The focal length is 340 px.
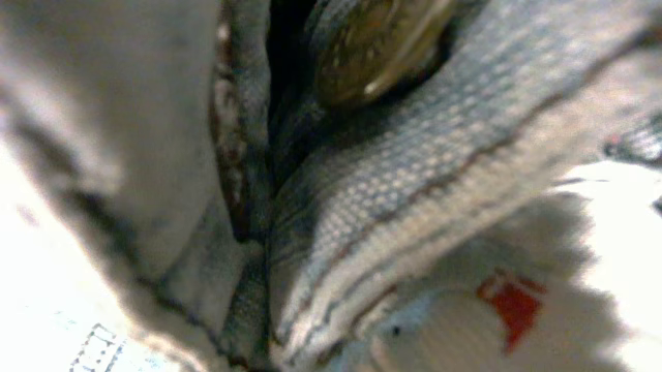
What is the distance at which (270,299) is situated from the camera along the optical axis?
0.239ft

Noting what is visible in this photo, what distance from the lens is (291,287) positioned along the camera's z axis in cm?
6.8

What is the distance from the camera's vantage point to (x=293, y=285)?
68mm
